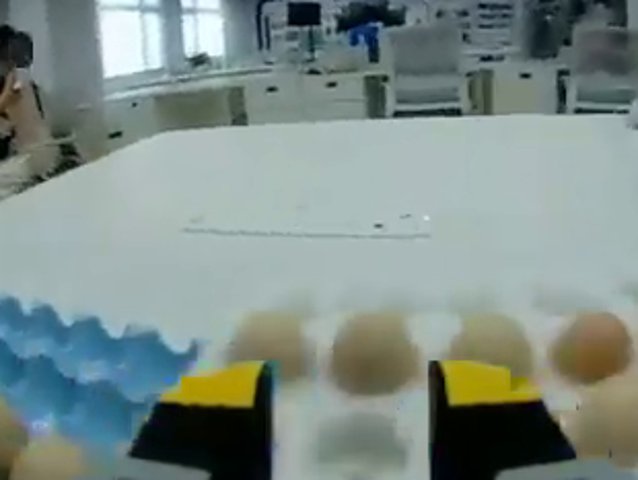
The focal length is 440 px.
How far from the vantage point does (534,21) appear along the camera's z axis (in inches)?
99.28

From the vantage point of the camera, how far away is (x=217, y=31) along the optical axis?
18.475ft

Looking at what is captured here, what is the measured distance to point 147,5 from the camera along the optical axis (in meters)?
4.995

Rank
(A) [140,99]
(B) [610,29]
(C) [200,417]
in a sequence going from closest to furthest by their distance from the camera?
1. (C) [200,417]
2. (B) [610,29]
3. (A) [140,99]

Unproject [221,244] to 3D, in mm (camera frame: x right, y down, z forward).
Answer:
(-98, 6, 427)

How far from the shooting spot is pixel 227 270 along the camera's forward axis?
1.225 feet

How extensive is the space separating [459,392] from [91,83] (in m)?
4.717

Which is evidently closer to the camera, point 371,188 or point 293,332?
point 293,332

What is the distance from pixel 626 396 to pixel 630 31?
2.744 m

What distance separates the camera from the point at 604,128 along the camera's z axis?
683 mm

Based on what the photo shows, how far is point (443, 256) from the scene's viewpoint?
0.355 meters

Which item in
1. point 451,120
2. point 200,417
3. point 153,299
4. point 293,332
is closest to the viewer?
point 200,417

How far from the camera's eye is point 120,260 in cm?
40.9

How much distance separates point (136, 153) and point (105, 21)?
491.8cm

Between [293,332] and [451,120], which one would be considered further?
[451,120]

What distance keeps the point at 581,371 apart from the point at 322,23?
5.964 m

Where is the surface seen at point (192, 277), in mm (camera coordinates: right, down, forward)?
(-110, 35, 368)

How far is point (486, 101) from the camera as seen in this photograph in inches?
92.92

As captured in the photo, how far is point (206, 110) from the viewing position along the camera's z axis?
3417 millimetres

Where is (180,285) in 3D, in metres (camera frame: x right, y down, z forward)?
(-0.118, 0.041, 0.355)

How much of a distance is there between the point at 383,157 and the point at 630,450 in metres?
0.580

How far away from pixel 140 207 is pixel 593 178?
0.599 metres
